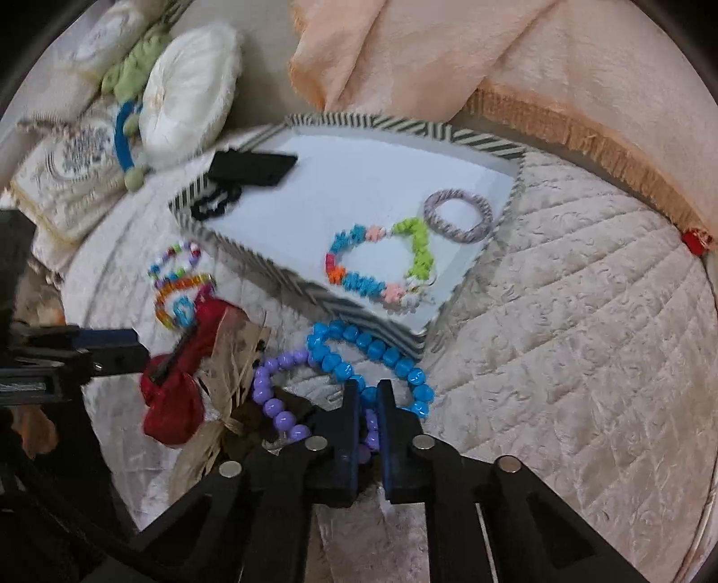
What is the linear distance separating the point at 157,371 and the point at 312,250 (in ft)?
0.475

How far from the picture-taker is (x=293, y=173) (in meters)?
0.281

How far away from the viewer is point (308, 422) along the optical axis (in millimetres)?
121

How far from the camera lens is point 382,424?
94mm

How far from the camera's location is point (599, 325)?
0.451ft

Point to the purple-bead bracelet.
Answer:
[274, 404]

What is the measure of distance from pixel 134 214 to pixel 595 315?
669mm

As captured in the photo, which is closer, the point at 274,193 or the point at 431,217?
the point at 431,217

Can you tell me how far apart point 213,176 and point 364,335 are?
0.277m

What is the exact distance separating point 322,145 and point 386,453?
0.355 m

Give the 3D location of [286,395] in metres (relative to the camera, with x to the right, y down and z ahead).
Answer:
(-0.037, 0.039, 0.131)

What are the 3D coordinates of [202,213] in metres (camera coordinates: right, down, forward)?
(-0.183, -0.121, 0.265)

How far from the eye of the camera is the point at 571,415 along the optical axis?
0.116 metres

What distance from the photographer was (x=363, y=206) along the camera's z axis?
225mm

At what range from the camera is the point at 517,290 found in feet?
0.536

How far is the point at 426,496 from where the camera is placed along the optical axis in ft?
0.212

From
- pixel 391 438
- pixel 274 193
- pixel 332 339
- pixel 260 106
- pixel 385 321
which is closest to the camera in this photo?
pixel 391 438

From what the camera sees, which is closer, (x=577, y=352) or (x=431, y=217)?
(x=577, y=352)
